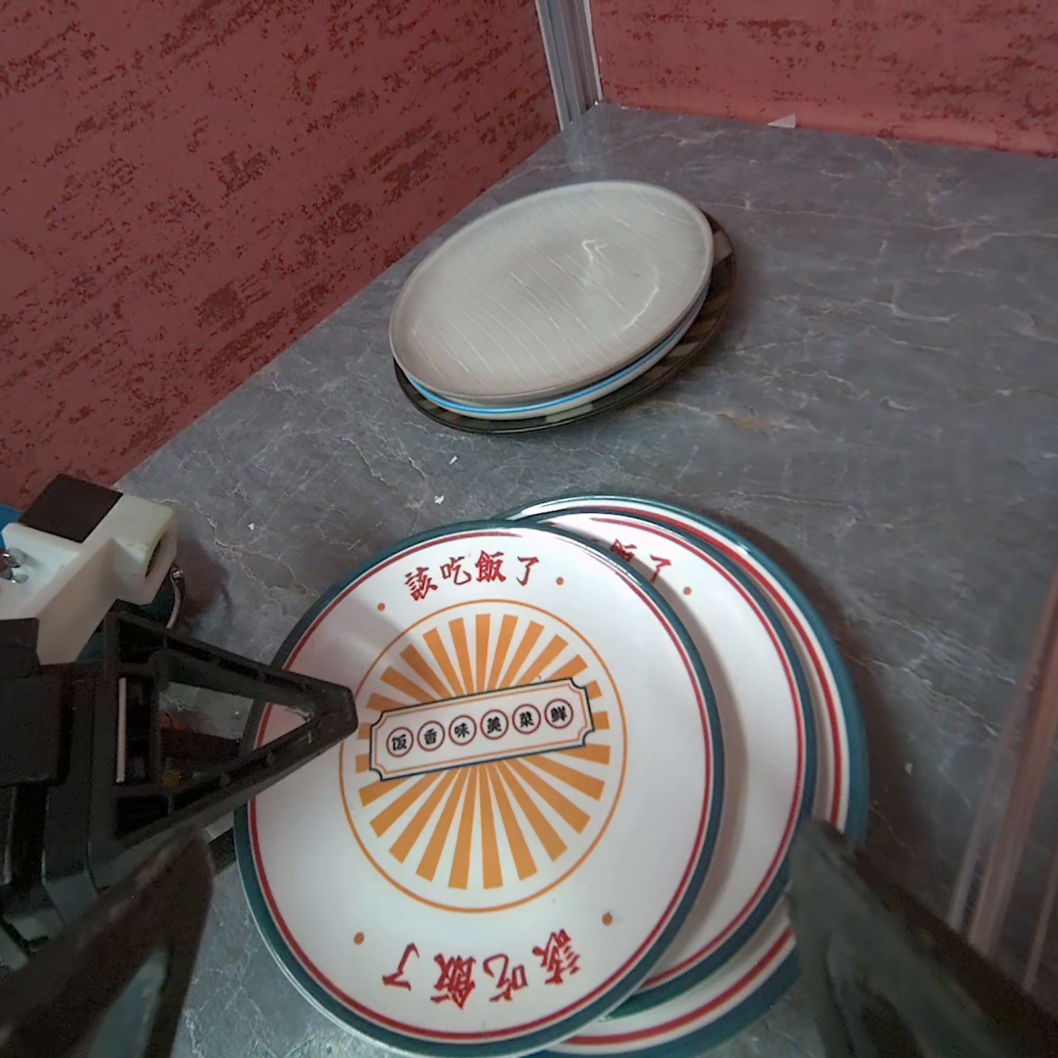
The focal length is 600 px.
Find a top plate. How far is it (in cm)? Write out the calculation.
Position in the image: (564, 284)
Edge pixels: (395, 355), (710, 229)
Span in pixels = √((710 − 395)² + (355 − 229)²) = 339 px
True span ≈ 20.3 cm
Depth = focal length × true span ÷ span in pixels = 600 × 20.3 ÷ 339 = 35.9 cm
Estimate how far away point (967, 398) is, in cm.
28.7
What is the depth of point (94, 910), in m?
0.08
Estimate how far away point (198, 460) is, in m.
0.47
